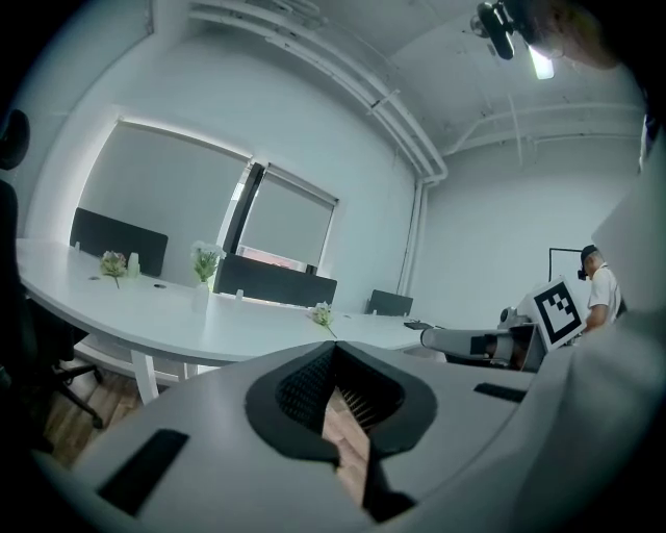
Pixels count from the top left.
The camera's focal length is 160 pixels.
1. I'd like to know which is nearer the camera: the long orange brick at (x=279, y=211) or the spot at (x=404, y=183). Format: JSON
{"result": null}
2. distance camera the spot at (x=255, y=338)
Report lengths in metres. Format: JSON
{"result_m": 0.49}
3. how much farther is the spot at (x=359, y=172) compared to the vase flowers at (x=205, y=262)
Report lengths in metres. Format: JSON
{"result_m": 0.84}
